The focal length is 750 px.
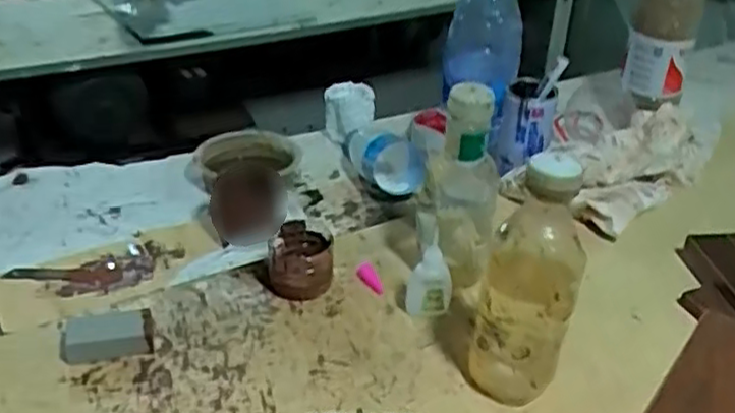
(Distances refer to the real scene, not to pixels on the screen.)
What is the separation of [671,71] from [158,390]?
796mm

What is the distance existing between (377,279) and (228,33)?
642 mm

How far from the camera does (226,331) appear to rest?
672mm

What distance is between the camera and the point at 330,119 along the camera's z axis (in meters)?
0.989

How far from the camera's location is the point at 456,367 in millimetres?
655

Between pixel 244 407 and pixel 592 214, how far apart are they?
0.444m

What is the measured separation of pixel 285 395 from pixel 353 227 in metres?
0.274

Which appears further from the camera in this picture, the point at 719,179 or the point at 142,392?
the point at 719,179

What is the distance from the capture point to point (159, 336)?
26.11 inches

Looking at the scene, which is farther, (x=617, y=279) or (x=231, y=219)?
(x=231, y=219)

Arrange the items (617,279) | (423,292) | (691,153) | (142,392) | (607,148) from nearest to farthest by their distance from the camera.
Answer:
(142,392), (423,292), (617,279), (607,148), (691,153)

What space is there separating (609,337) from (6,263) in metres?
0.632

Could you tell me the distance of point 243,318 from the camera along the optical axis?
0.687m

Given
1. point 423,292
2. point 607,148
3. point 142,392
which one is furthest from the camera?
point 607,148

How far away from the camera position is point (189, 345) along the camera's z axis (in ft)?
2.163

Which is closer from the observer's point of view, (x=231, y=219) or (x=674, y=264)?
(x=674, y=264)

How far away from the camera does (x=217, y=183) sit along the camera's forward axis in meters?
0.863

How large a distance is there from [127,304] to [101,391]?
3.88 inches

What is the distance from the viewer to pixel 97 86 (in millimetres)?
1171

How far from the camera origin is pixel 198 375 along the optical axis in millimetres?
627

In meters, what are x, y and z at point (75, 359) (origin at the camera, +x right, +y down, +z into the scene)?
(-0.248, 0.130, 0.635)

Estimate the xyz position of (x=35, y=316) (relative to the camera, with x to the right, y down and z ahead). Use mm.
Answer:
(-308, 102, 692)

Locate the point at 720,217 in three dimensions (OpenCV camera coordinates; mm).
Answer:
(422, 13, 894)
